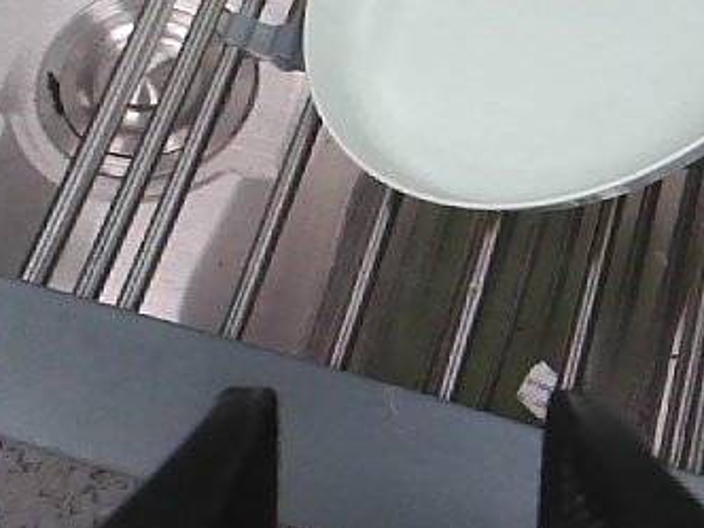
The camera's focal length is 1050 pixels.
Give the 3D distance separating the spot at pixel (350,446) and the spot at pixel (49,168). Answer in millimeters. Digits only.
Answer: 323
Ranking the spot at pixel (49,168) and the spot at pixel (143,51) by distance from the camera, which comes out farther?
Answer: spot at pixel (49,168)
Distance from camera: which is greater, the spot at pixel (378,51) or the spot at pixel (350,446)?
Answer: spot at pixel (378,51)
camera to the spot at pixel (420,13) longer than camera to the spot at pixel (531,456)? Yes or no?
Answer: Yes
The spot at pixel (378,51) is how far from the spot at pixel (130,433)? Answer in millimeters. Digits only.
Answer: 167
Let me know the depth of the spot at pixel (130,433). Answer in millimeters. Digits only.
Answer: 252
